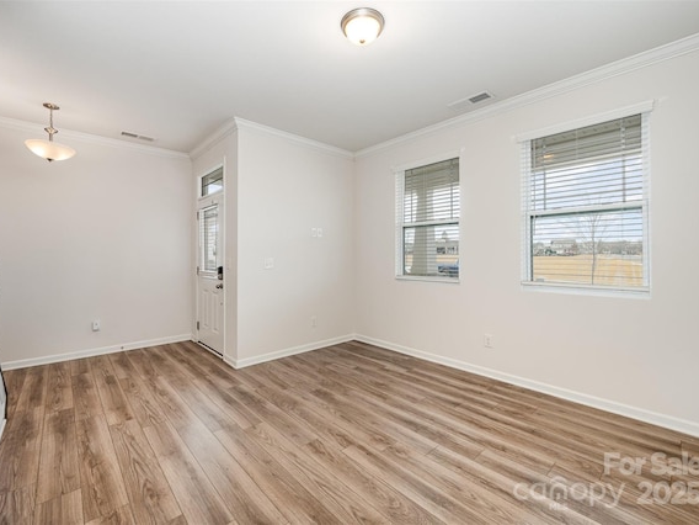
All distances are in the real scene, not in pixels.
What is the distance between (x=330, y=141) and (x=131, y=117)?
228cm

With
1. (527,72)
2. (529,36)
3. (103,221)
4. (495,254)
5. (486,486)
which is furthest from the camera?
(103,221)

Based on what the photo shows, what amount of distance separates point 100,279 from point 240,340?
2.09 m

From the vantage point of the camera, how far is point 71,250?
156 inches

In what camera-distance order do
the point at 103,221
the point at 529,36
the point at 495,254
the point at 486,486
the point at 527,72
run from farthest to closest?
the point at 103,221 > the point at 495,254 > the point at 527,72 > the point at 529,36 > the point at 486,486

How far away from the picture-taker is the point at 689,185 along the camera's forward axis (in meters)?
2.45

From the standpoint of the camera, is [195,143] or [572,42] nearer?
[572,42]

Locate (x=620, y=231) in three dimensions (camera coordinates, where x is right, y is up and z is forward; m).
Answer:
(2.17, 0.25, 2.78)

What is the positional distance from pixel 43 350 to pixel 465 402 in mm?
4629

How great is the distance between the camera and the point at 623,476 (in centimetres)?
197

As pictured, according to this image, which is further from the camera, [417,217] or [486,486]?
[417,217]

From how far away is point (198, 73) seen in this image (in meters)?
2.72

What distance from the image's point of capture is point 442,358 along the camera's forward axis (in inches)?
152

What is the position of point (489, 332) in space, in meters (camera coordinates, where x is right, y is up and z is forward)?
(1.41, -0.71, 3.47)

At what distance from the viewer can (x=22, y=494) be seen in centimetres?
170

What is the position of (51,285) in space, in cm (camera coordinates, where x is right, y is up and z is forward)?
(-352, -27, 382)

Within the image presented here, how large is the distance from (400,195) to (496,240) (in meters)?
1.43

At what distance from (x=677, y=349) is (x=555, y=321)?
767mm

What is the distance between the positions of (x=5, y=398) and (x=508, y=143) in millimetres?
4802

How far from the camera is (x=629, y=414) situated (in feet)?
8.74

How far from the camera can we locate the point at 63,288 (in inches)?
153

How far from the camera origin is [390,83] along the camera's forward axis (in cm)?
295

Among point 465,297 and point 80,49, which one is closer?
point 80,49
